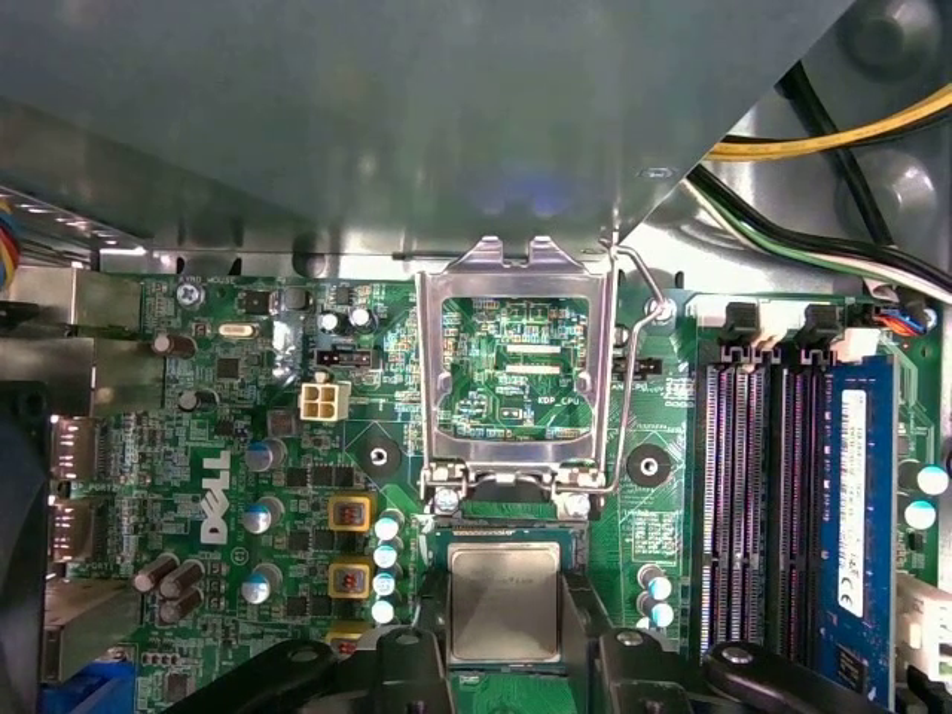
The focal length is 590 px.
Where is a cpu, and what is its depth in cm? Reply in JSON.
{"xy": [505, 598], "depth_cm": 15.6}
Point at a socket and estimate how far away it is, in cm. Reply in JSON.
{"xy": [490, 522], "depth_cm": 16.0}
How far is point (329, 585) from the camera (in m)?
0.159
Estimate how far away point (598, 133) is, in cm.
8.4
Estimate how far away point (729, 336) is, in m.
0.150
